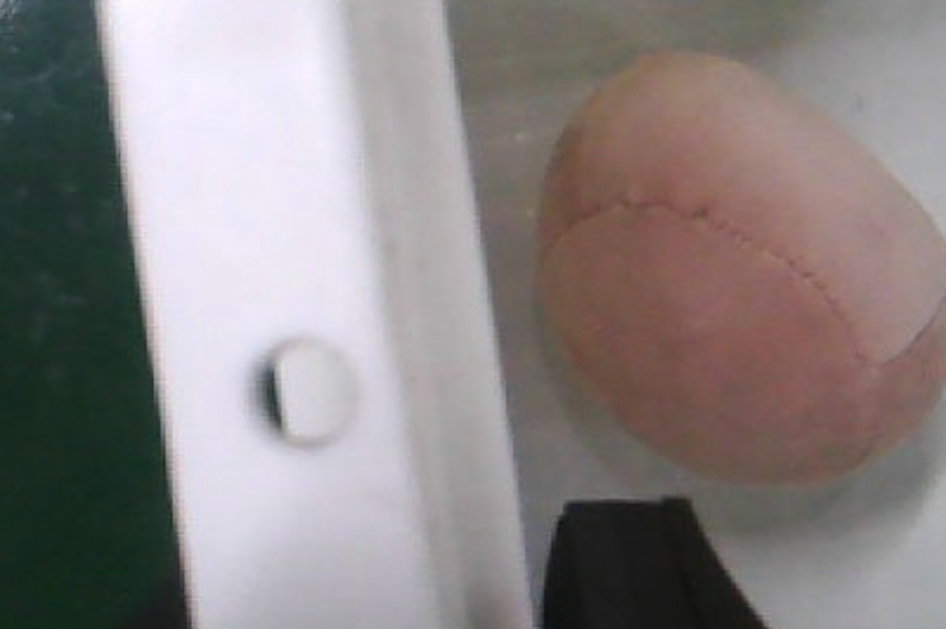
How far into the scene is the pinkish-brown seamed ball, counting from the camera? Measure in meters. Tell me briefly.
The depth is 0.206 m.

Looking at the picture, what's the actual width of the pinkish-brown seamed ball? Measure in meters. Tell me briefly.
I'd say 0.087 m.

